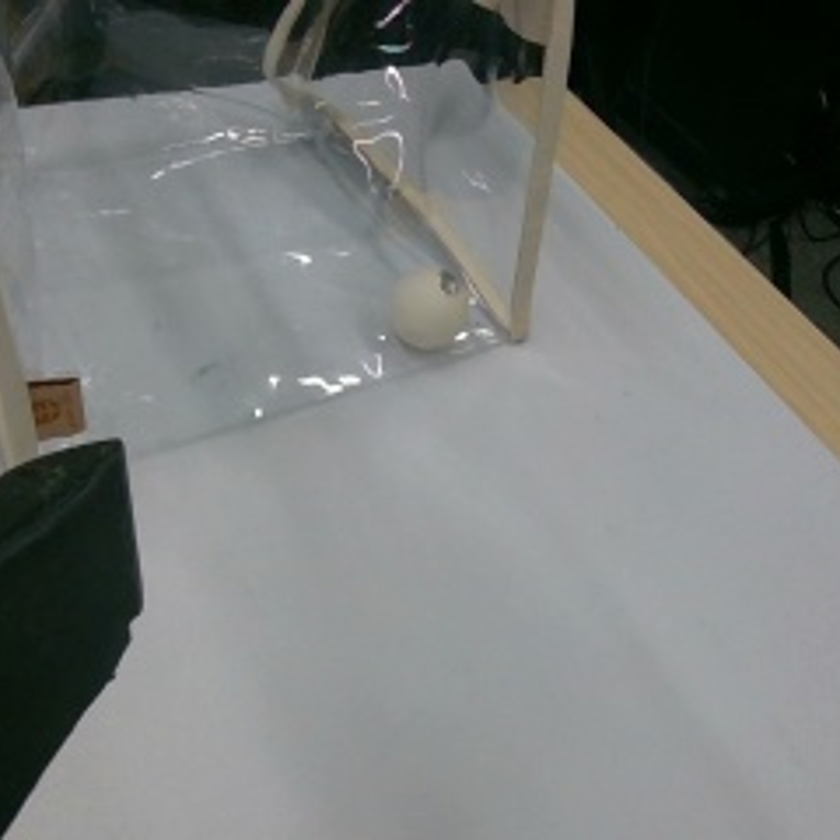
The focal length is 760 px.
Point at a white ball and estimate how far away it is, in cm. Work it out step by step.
Position in the image: (428, 313)
Edges: (430, 271), (430, 348)
Apparent size = 348 - 271 = 77 px
Actual size ≈ 3.8 cm
Depth = focal length * actual size / apparent size = 760 * 3.8 / 77 = 37.5 cm
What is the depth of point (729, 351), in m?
0.431
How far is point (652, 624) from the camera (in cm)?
31.6
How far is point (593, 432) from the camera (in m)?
0.375
